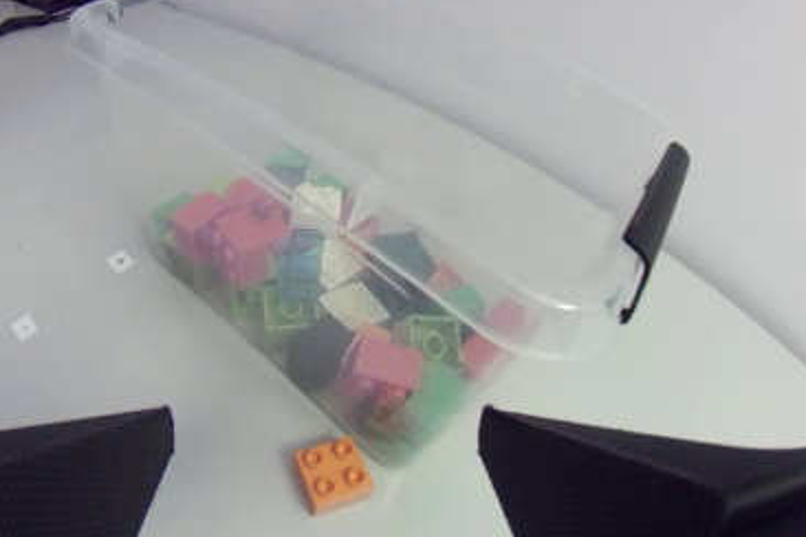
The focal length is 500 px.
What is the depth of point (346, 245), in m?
0.165
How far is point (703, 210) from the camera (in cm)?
39.3
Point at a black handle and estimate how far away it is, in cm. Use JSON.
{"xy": [648, 225], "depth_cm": 12.9}
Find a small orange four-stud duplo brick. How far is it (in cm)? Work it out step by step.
Position in the image: (335, 478)
Endpoints: (303, 484), (361, 463)
Size in the image = sqrt((361 - 303)**2 + (484 - 463)**2) = 62 px
Real size ~ 3.1 cm
Depth = focal length * real size / size in the image = 500 * 3.1 / 62 = 25.0 cm
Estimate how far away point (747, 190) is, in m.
0.349
